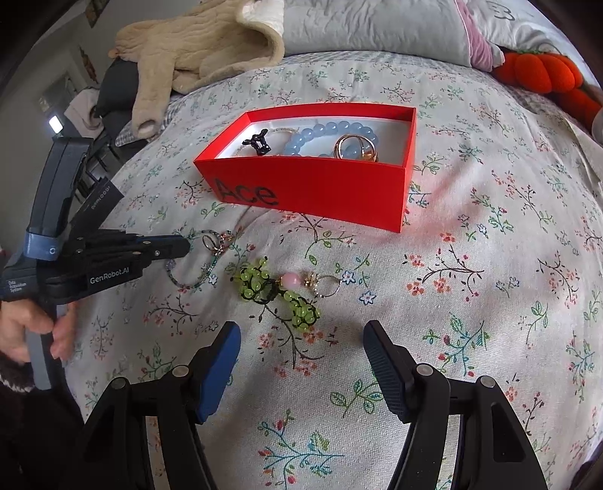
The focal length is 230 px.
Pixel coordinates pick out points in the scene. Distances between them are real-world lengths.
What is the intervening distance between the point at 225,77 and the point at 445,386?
723 mm

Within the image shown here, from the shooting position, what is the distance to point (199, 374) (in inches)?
2.90

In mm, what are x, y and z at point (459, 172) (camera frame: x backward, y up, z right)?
(-167, 86, 146)

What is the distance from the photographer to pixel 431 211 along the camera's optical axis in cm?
15.8

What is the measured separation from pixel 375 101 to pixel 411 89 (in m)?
0.073

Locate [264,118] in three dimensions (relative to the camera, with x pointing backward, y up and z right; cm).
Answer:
(-21.0, 15.6, -4.0)

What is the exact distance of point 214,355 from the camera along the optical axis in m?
0.086

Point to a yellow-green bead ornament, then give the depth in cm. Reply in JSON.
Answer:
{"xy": [279, 290], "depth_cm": 15.0}

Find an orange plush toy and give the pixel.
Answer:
(543, 71)

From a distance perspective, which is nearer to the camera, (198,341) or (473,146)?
(198,341)

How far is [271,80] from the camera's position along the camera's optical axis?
0.376m

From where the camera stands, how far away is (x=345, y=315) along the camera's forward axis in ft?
0.439

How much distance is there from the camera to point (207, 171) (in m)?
0.183

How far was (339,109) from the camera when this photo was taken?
0.170 meters

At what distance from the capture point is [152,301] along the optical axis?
175 mm

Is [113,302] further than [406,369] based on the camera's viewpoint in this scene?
Yes

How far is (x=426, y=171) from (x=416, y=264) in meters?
0.103

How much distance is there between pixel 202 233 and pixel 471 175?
263mm

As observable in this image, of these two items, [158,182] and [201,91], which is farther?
[201,91]

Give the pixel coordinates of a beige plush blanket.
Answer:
[196,49]
